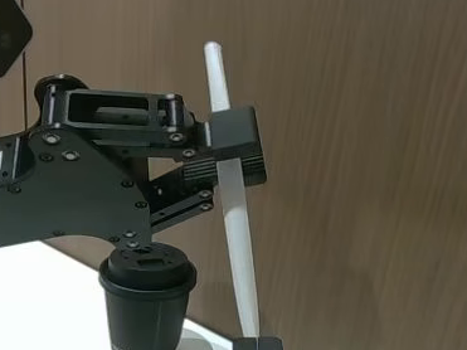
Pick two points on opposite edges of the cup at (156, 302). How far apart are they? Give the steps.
Real span ≈ 7.5 cm
Edge pixels: (107, 312), (188, 297)
Apparent span = √((188 - 107)² + (312 - 297)²) = 82 px
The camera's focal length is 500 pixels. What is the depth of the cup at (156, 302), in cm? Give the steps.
Distance = focal length × real span / apparent span = 500 × 7.5 / 82 = 45.7 cm
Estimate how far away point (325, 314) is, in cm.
45.4
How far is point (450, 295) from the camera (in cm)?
38.0
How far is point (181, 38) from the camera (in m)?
0.468
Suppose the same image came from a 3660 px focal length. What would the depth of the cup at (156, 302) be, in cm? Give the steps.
Distance = focal length × real span / apparent span = 3660 × 7.5 / 82 = 334.8 cm
